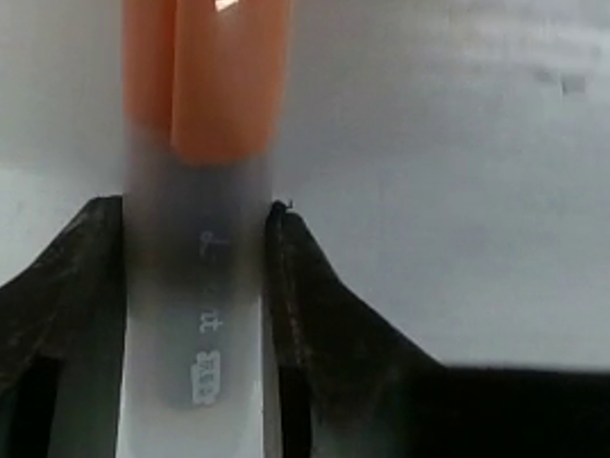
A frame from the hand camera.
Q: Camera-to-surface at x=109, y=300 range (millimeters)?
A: I'd say 120 millimetres.
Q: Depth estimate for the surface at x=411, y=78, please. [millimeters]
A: I'd estimate 147 millimetres.
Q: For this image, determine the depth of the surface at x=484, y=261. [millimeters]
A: I'd estimate 174 millimetres.
